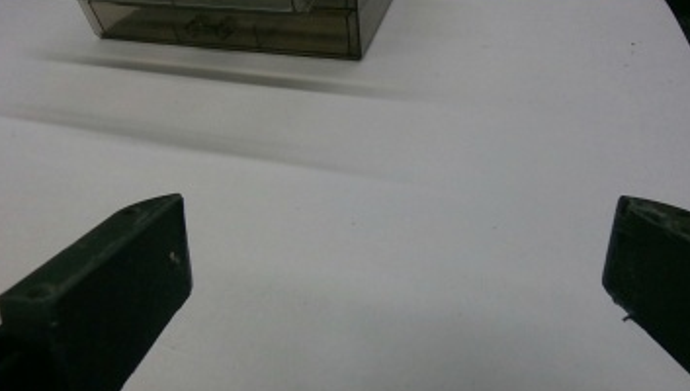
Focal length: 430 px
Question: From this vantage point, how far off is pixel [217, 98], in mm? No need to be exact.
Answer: 288mm

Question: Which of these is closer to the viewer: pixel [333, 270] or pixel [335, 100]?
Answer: Pixel [333, 270]

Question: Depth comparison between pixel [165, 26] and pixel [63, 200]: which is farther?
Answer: Pixel [165, 26]

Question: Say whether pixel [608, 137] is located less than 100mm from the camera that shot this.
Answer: No

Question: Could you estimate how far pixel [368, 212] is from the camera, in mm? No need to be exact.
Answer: 210mm

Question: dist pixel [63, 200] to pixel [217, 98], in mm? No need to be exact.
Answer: 110mm

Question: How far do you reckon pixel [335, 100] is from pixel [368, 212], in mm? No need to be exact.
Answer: 98mm

